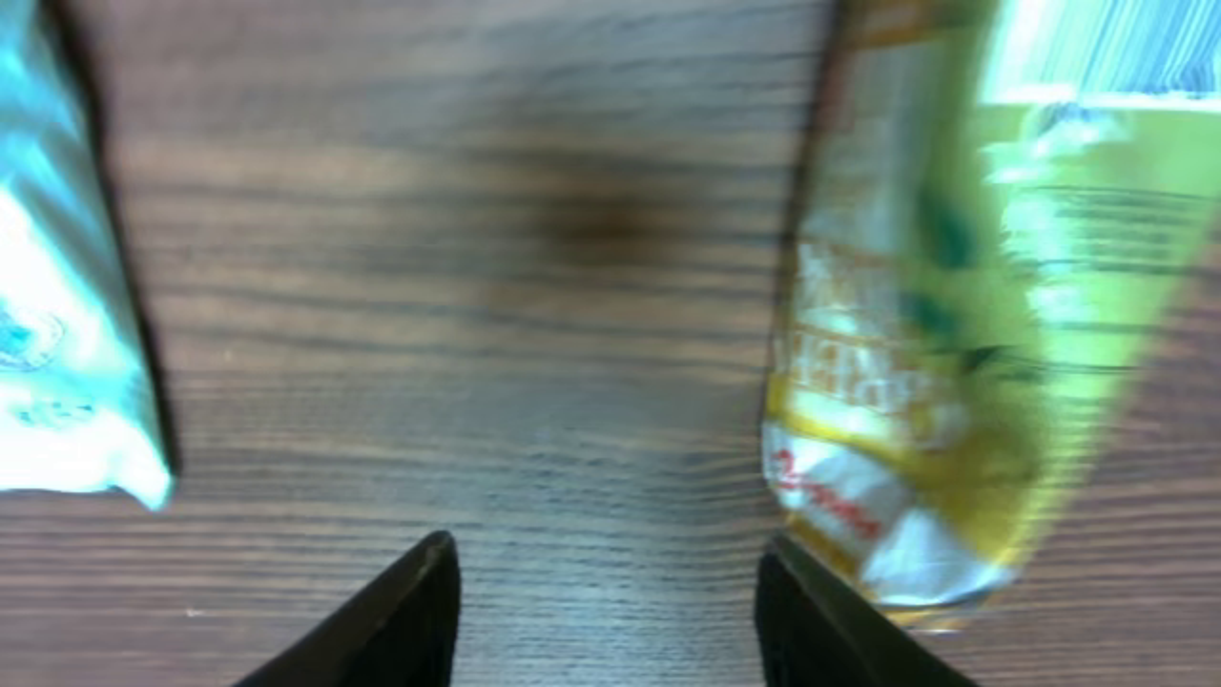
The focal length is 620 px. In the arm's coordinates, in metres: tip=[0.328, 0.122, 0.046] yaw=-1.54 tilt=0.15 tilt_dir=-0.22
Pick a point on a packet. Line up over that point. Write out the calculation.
Packet: pixel (79, 409)
Spot straight below the gripper: (597, 428)
Error right in the image ≈ -0.105 m
Error up in the image ≈ 0.012 m
Image right, in the arm's axes = (cos(yaw), sin(yaw)) = (cos(-1.54), sin(-1.54)) = (0.031, -1.000)
Image up, in the arm's axes = (-sin(yaw), cos(yaw)) = (1.000, 0.031)
Move = error right × image right + error up × image up = -0.105 × (0.031, -1.000) + 0.012 × (1.000, 0.031) = (0.009, 0.105) m
Target = tip + move = (0.328, 0.122) + (0.009, 0.105) = (0.337, 0.227) m
Length of the move = √(0.009² + 0.105²) = 0.105 m
Lined up to begin with (within 0.02 m)? 0.105 ≥ 0.02, so no
